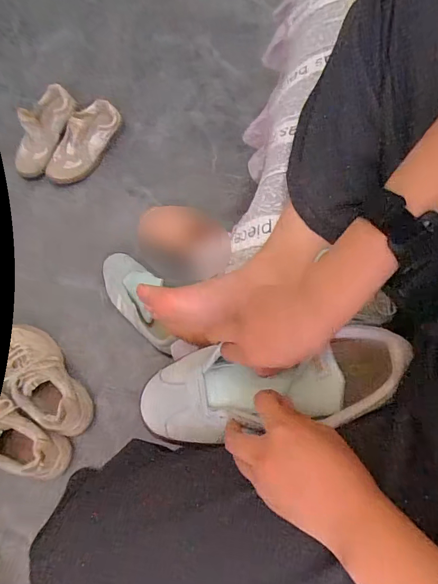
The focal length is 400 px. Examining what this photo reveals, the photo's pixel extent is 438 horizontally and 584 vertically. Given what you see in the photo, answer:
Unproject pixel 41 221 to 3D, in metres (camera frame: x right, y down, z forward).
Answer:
(-0.402, -0.159, 0.916)

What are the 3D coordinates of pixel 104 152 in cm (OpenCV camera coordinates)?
(-26.9, -32.8, 95.0)

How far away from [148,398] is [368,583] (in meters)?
0.236

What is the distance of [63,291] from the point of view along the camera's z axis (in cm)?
89.0

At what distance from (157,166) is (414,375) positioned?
825 millimetres

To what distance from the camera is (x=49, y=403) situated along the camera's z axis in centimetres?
75.5

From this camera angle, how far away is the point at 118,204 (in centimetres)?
95.8

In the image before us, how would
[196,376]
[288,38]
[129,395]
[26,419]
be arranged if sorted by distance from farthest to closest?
[129,395] → [26,419] → [288,38] → [196,376]

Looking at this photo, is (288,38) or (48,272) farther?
(48,272)

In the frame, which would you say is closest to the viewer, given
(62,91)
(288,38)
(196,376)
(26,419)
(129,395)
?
(196,376)

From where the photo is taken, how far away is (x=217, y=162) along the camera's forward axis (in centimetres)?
101.5

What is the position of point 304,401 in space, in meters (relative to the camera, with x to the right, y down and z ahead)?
(0.074, 0.094, 0.348)

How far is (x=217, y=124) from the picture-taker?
3.408ft

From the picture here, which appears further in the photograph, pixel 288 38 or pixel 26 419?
pixel 26 419

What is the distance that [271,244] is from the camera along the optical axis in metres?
0.446

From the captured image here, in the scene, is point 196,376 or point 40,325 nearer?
point 196,376

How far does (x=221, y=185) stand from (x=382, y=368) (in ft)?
2.352

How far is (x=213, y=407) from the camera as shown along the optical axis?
37.2cm

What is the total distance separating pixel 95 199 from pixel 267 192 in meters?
0.572

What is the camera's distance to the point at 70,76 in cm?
110.8

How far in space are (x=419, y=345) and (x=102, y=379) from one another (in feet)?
2.193

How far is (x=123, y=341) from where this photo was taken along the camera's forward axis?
0.878 meters

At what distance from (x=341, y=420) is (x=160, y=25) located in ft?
3.711
